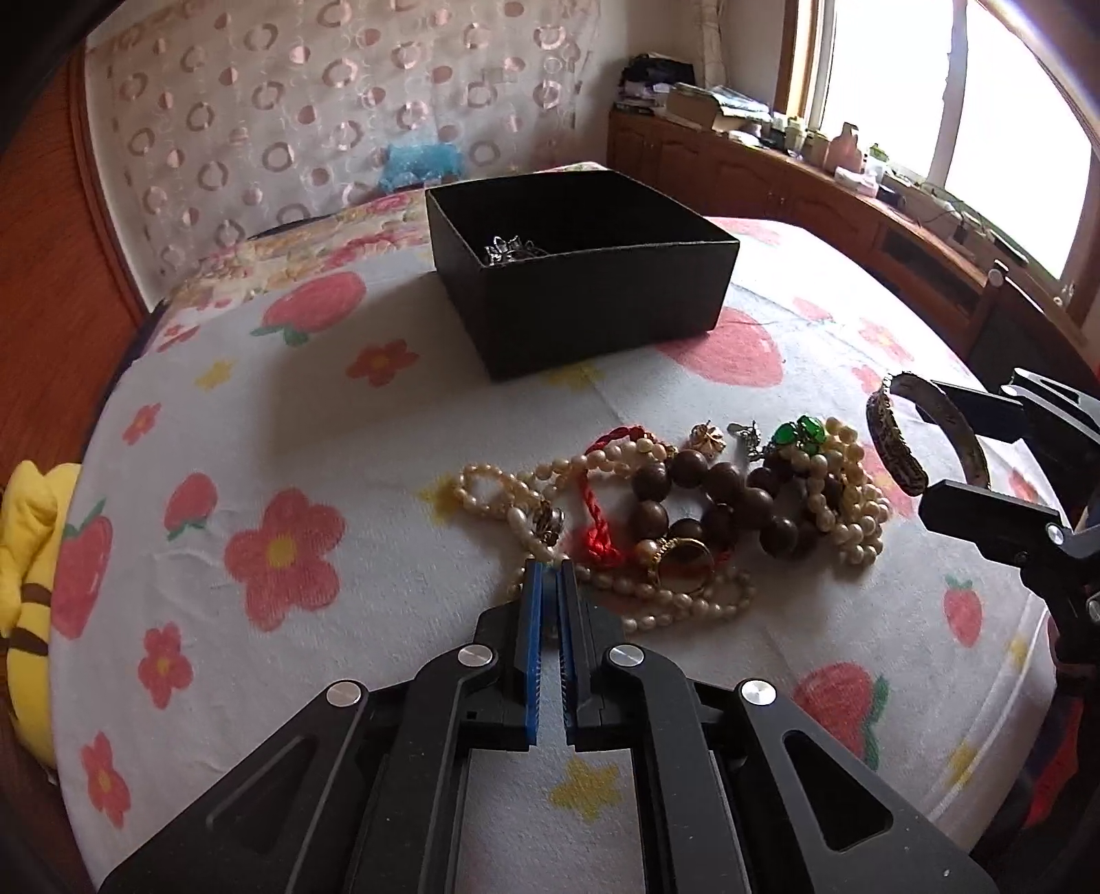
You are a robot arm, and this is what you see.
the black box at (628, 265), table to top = 5.7cm
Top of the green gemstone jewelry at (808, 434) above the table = 3.0cm
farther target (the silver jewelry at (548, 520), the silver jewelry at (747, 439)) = The silver jewelry at (747, 439)
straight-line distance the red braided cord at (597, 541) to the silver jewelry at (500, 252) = 18.6cm
